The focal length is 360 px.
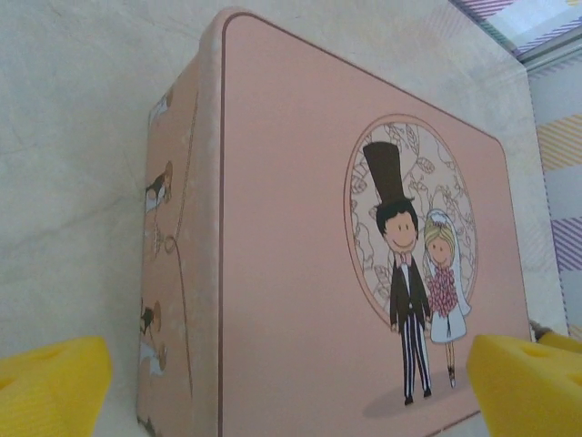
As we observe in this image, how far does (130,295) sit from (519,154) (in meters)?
0.57

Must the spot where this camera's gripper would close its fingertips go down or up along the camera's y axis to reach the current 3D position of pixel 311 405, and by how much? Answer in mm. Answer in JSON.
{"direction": "down", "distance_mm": 31}

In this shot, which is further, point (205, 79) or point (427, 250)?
point (427, 250)

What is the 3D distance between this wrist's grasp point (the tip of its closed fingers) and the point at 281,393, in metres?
0.04

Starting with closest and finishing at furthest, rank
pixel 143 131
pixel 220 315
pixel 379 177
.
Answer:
pixel 220 315
pixel 379 177
pixel 143 131

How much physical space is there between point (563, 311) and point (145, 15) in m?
0.66

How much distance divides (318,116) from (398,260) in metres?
0.08

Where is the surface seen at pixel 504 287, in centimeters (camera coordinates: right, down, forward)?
(14.4, 4.4, 23.3)

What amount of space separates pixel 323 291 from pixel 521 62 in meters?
0.74

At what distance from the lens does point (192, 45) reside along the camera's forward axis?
0.713 feet

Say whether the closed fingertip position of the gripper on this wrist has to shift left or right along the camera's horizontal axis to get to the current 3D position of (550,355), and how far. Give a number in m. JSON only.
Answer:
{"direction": "right", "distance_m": 0.056}

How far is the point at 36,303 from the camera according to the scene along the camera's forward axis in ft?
0.50

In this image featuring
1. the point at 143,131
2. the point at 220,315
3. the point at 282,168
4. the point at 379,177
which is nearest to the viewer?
the point at 220,315

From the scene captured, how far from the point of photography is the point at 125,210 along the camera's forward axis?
0.18 meters

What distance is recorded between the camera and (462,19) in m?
0.48

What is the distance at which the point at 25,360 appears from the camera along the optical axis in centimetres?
7.6

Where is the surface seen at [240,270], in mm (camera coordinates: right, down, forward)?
(-15, 17, 117)

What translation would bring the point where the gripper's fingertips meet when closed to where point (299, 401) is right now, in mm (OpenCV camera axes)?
(4, 28, 30)

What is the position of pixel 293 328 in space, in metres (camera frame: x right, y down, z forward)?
(0.003, 0.038, 0.126)

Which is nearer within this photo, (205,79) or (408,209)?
(205,79)

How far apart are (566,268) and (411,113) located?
0.59 metres

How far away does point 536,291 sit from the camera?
1.598 ft

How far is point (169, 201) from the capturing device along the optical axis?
152 mm

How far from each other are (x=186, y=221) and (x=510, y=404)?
110mm

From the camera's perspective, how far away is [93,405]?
0.09m

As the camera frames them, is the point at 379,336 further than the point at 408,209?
No

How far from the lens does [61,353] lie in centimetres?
7.9
